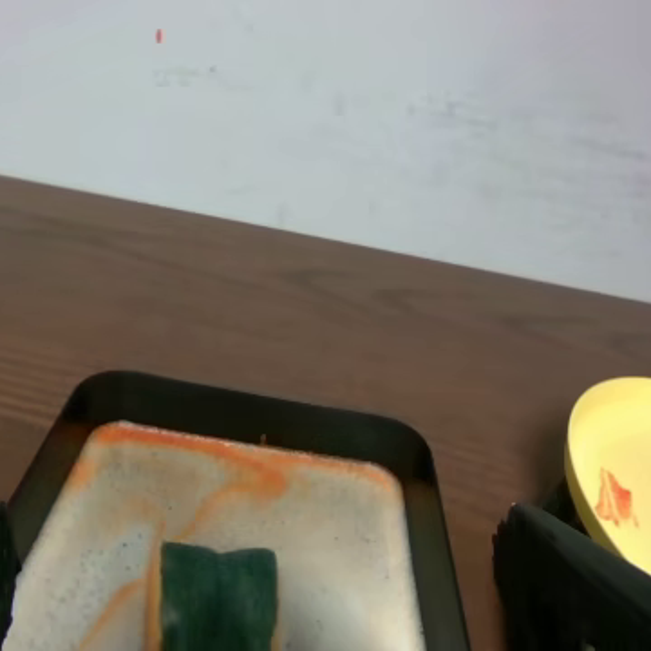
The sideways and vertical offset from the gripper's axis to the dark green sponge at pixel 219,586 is 1.4 cm to the left and 12.3 cm down.
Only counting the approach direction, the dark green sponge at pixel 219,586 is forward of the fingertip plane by 9.3 cm.
